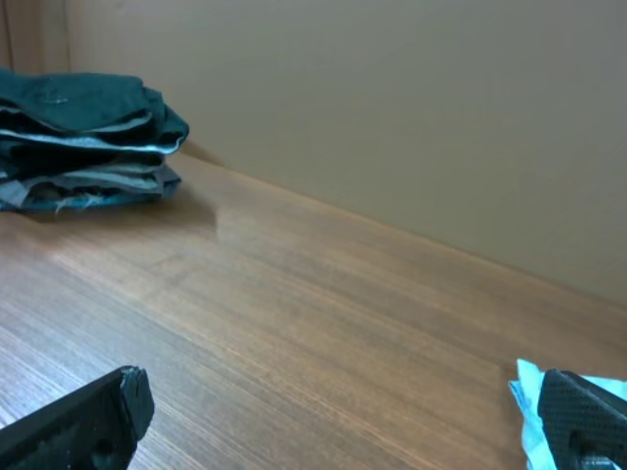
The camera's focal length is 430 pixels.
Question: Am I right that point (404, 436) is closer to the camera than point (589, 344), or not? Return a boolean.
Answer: true

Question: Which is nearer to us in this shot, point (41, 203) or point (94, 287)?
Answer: point (94, 287)

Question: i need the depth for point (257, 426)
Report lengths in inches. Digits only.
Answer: 12.1

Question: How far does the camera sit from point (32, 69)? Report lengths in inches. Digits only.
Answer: 36.3

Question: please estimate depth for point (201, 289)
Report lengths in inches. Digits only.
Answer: 17.8

